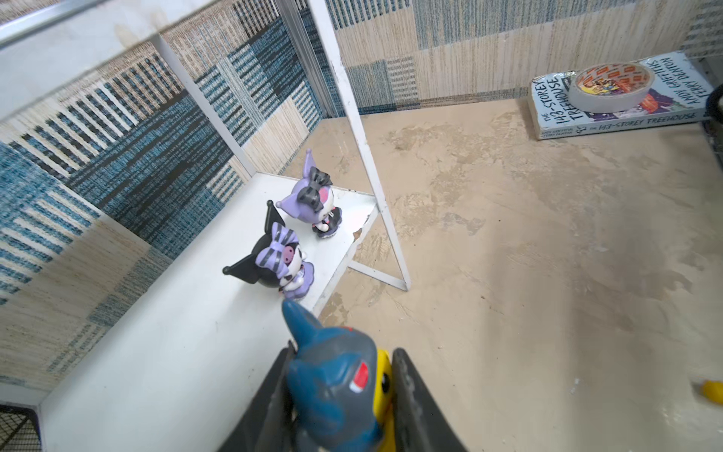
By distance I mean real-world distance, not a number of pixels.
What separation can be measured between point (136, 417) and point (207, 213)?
15.90 inches

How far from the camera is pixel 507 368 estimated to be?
256 mm

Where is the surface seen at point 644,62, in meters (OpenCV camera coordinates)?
(0.472, -0.230, 0.401)

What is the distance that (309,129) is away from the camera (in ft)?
2.49

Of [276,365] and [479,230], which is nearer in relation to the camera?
[276,365]

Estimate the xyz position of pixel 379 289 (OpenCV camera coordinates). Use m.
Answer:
(0.045, 0.094, 0.359)

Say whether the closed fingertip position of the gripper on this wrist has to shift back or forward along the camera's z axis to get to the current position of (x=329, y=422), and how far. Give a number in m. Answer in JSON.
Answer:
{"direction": "back", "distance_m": 0.021}

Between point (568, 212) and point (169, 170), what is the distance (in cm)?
63.6

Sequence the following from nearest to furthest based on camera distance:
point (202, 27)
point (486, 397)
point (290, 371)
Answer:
point (290, 371)
point (486, 397)
point (202, 27)

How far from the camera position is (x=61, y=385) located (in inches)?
9.00

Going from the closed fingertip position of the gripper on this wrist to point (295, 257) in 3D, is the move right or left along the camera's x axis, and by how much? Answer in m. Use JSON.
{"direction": "left", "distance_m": 0.035}

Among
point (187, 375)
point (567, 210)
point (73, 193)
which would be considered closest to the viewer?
point (187, 375)

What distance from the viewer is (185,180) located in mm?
492

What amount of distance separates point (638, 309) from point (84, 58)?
0.42 metres

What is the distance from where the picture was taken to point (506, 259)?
1.057ft

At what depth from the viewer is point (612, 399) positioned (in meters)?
0.22

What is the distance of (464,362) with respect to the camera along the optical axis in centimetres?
27.2

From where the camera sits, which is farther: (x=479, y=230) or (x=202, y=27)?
(x=202, y=27)

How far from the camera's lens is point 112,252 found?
1.353ft

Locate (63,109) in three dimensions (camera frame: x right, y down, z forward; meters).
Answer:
(-0.392, -0.141, 0.349)

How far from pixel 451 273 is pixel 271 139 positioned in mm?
521

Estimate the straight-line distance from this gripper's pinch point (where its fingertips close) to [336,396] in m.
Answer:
0.02

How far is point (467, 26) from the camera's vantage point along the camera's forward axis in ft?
1.66

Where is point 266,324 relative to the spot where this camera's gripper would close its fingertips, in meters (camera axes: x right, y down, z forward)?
(-0.061, 0.025, 0.099)

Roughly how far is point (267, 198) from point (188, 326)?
0.469 feet

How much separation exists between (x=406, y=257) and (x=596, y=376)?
21.7cm

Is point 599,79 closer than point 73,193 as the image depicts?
No
